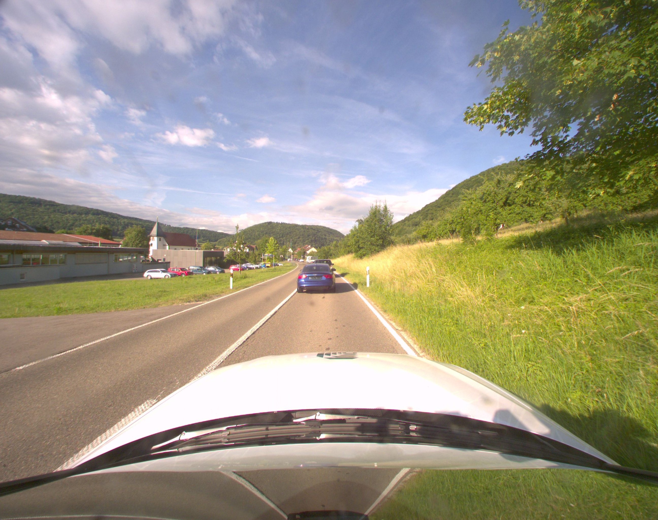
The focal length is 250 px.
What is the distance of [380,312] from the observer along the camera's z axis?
714 centimetres

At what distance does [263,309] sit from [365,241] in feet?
93.8

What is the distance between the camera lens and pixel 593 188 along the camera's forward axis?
4.95 m

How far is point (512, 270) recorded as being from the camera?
7.45 meters

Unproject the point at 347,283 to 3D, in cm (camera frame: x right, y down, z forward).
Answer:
(86, 159, 1559)

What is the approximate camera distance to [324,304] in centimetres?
853

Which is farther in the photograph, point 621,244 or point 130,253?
point 130,253

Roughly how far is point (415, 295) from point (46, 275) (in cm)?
4910

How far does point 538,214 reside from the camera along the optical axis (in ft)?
87.2

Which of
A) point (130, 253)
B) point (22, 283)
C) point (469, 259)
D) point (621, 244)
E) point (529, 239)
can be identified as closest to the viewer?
point (621, 244)

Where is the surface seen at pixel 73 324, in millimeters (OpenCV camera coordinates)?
(-7054, 1765, 6669)

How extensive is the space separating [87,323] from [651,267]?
41.0 ft

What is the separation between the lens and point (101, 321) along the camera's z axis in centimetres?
690

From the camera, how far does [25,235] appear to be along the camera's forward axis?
49.5 metres

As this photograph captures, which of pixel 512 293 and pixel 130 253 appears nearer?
pixel 512 293

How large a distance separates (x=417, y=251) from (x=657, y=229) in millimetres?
14452

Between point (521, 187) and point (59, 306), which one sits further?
point (59, 306)

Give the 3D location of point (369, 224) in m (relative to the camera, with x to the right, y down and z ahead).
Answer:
(4.85, -4.54, 33.27)

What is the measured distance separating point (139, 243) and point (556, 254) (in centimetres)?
9885

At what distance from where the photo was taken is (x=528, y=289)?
5482 millimetres

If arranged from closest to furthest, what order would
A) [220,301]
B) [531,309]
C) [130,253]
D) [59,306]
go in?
1. [531,309]
2. [220,301]
3. [59,306]
4. [130,253]

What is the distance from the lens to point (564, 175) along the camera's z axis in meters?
5.44

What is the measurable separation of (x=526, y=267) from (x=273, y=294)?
941cm
